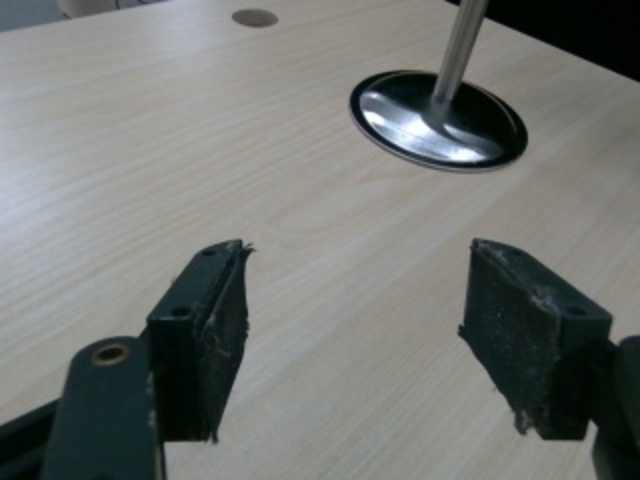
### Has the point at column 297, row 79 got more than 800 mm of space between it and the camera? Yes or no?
no

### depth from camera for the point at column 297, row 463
173 mm

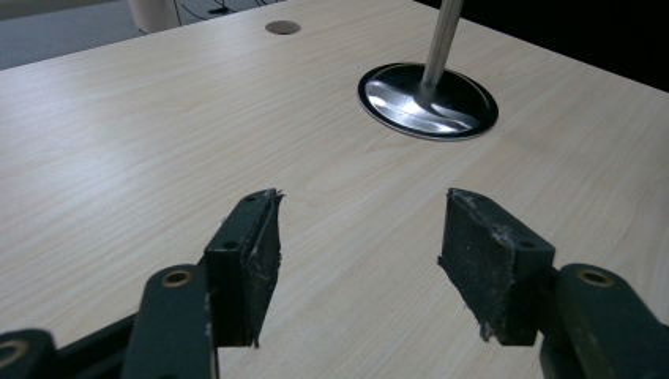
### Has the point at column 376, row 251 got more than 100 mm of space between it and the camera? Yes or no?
yes

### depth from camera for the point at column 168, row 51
400 mm

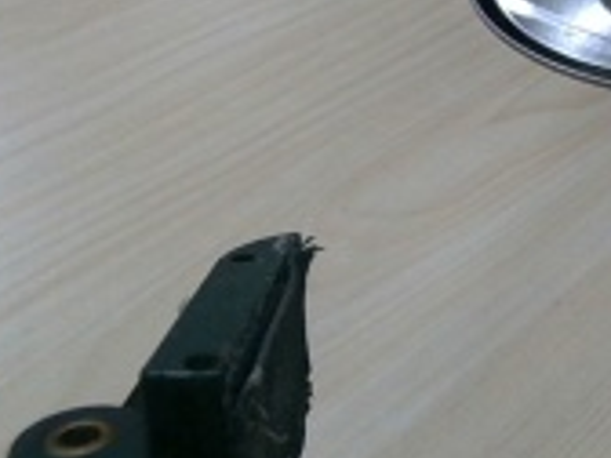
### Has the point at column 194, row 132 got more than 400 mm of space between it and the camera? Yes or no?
no

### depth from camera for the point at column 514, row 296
234 mm

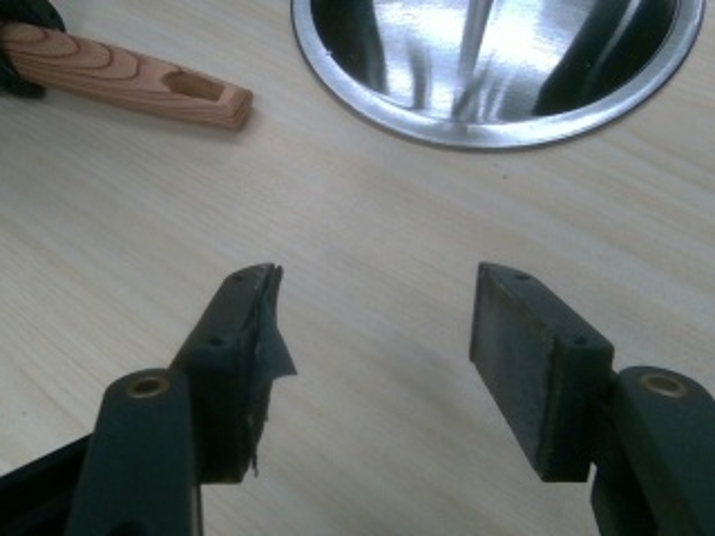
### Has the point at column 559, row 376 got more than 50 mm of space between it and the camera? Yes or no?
yes

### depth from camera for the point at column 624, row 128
164 mm

